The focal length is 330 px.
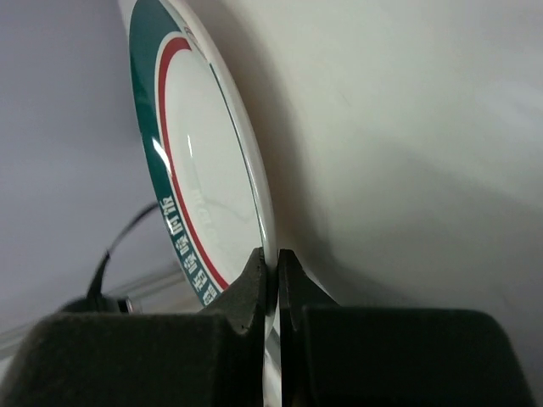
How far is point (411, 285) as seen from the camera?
0.096 meters

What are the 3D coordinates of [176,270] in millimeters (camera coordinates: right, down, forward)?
(-214, 140, 716)

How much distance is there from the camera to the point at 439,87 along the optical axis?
68mm

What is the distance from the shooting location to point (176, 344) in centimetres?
3.3

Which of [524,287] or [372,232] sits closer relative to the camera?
[524,287]

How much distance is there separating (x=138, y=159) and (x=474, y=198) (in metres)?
0.561

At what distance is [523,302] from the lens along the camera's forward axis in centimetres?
6.7

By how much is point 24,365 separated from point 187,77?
0.662 feet

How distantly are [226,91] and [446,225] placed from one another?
0.086 metres

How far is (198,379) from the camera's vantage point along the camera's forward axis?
0.103 ft

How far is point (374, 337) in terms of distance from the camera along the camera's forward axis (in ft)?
0.109

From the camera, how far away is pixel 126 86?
18.79 inches

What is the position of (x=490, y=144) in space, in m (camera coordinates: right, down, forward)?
(0.041, -0.012, 0.063)

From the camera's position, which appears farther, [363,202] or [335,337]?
[363,202]

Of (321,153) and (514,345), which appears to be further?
(321,153)

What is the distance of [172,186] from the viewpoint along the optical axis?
30.3cm

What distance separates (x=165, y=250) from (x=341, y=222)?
0.646 metres

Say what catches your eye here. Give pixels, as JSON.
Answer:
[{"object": "plate", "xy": [204, 196]}]
